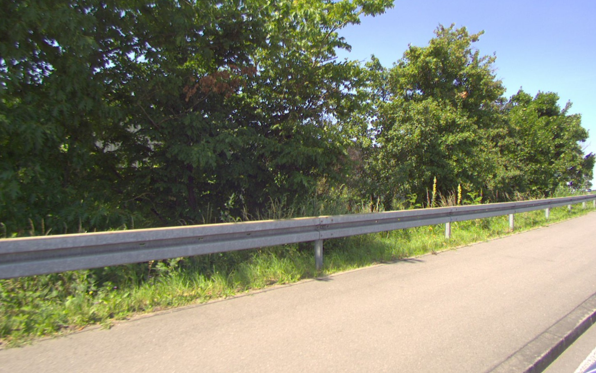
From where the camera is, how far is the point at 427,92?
1506cm

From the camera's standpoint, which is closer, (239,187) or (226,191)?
(239,187)

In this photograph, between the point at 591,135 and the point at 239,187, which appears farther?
the point at 591,135

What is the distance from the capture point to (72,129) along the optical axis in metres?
7.27

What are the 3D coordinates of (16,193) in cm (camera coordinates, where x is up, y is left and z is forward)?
(-10, 389, 531)

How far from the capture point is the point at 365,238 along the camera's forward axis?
8033mm

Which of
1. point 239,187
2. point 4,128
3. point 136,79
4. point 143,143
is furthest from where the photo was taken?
point 239,187

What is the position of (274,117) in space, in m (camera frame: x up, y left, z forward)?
(1.72, 0.62, 10.50)

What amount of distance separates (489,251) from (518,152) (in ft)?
66.5

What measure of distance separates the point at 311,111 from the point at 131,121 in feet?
15.3

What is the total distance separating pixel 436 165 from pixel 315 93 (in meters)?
5.08

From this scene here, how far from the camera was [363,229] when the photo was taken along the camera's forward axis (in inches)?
249

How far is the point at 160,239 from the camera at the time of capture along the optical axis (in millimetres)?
11112

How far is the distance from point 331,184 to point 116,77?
5166mm

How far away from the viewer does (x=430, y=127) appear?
557 inches

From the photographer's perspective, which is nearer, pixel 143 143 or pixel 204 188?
pixel 143 143

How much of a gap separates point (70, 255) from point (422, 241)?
17.3 meters

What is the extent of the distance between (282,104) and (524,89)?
3366 cm

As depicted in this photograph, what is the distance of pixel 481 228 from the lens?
33.6 ft

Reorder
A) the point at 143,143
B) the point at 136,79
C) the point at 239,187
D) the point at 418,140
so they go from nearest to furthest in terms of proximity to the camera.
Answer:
1. the point at 136,79
2. the point at 143,143
3. the point at 239,187
4. the point at 418,140

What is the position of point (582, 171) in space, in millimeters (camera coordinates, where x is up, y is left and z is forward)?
(1552, -29216, 44570)

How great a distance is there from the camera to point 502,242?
885cm

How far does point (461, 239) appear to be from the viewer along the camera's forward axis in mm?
8557
